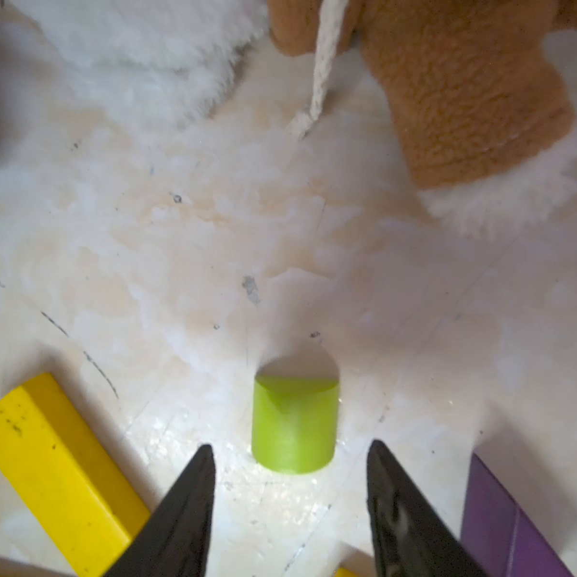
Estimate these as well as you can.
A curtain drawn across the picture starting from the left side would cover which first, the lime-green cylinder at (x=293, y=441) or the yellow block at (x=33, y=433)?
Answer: The yellow block.
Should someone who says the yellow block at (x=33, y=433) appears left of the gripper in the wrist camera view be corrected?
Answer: No.
